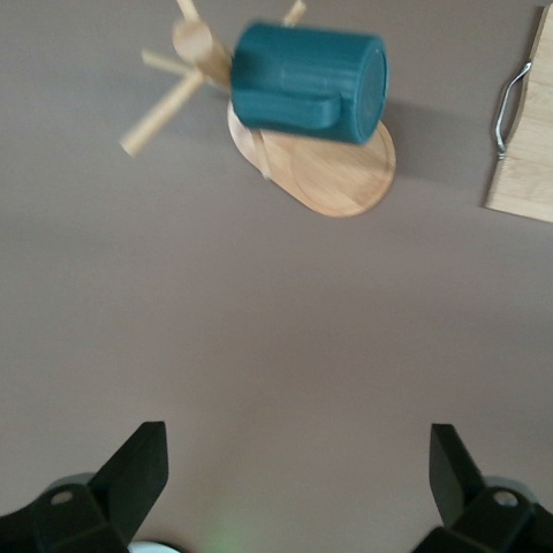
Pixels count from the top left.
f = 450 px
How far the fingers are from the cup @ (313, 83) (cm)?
roughly 23.7 cm
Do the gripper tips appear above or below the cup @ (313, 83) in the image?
below
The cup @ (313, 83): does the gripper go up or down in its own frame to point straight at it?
up
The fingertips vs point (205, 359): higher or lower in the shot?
lower
